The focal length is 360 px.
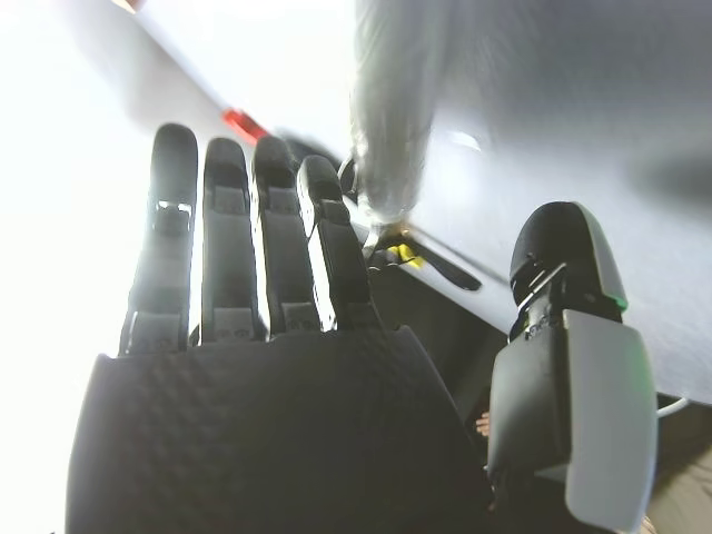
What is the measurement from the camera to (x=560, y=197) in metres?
0.161

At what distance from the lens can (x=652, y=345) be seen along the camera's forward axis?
0.869 ft
